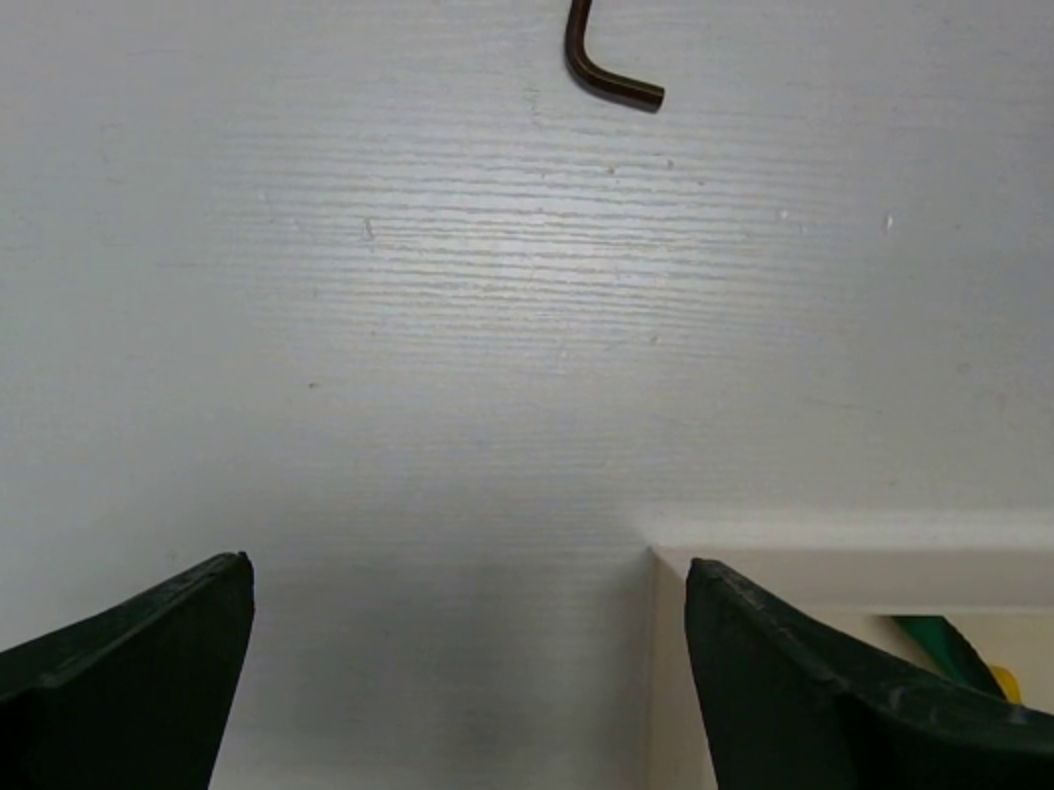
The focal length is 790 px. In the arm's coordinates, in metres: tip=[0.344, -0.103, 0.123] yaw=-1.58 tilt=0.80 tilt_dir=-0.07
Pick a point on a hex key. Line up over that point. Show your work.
Hex key: at (599, 81)
Where the gripper would land: (460, 508)
Error right in the image ≈ 0.044 m
Error up in the image ≈ 0.133 m
Image right, in the arm's axes = (cos(yaw), sin(yaw)) = (cos(-1.58), sin(-1.58)) = (-0.009, -1.000)
Image up, in the arm's axes = (-sin(yaw), cos(yaw)) = (1.000, -0.009)
Move = error right × image right + error up × image up = 0.044 × (-0.009, -1.000) + 0.133 × (1.000, -0.009) = (0.133, -0.045) m
Goal = tip + move = (0.344, -0.103) + (0.133, -0.045) = (0.477, -0.148) m
Length of the move = √(0.133² + (-0.045)²) = 0.140 m
Lined up to begin with (within 0.02 m)? 0.140 ≥ 0.02, so no
